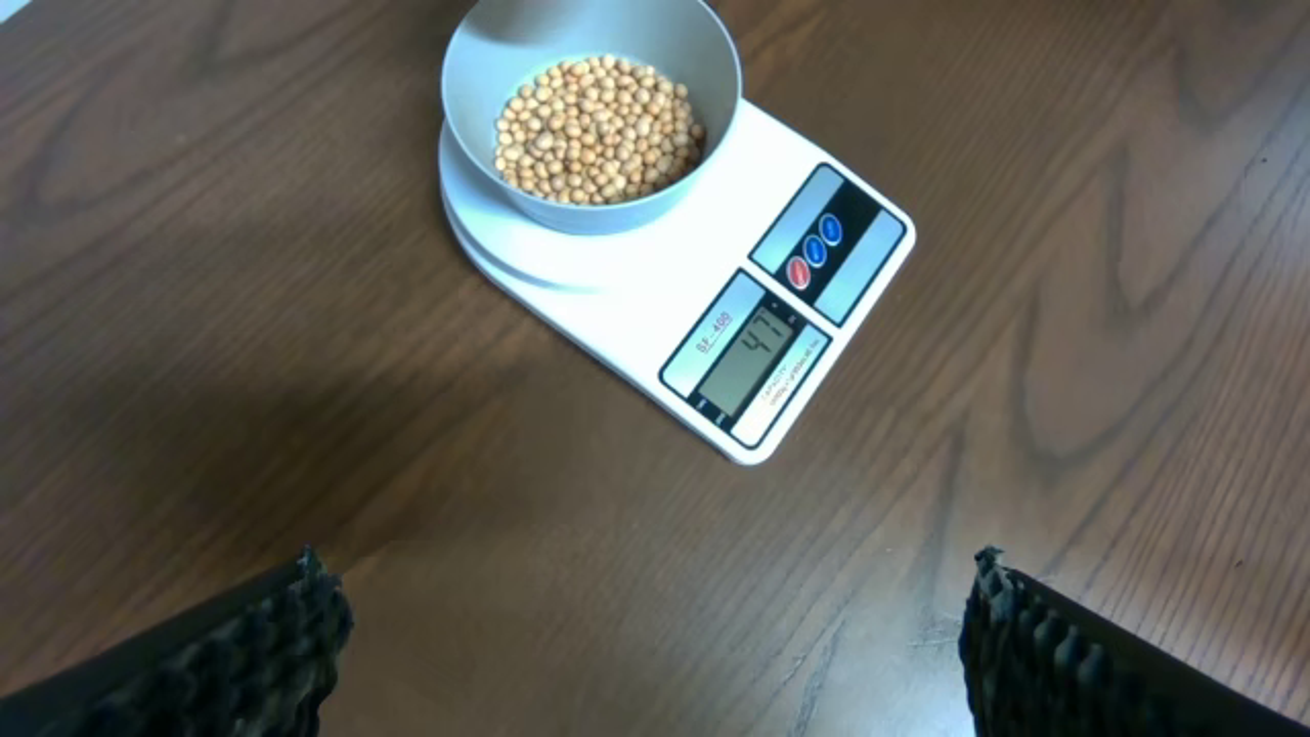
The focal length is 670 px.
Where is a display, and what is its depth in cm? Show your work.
Pixel: (762, 340)
Endpoints: (714, 405), (778, 317)
Size in pixels = sqrt((778 - 714)^2 + (405 - 317)^2) = 109 px
Real size ≈ 5.2 cm
Depth = focal length * real size / size in pixels = 670 * 5.2 / 109 = 32.0 cm
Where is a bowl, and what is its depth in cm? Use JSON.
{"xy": [516, 37], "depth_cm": 29.4}
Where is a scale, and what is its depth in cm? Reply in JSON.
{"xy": [717, 299], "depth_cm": 30.9}
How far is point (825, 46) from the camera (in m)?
0.382
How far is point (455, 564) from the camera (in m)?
0.291
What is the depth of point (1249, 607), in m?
0.303
